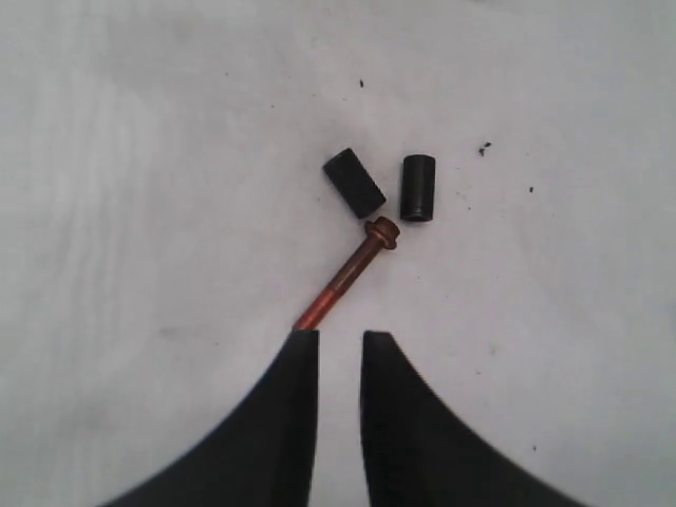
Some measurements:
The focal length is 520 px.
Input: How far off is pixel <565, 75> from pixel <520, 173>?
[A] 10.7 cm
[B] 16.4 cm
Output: [A] 10.7 cm
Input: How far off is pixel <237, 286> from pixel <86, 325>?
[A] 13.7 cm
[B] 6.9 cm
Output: [B] 6.9 cm
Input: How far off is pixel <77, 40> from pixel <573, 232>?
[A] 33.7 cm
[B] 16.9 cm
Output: [A] 33.7 cm
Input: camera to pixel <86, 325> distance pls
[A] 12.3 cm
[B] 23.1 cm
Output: [B] 23.1 cm
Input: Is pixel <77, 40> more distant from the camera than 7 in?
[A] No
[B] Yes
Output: [B] Yes
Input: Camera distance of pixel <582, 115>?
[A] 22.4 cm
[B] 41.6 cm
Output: [B] 41.6 cm
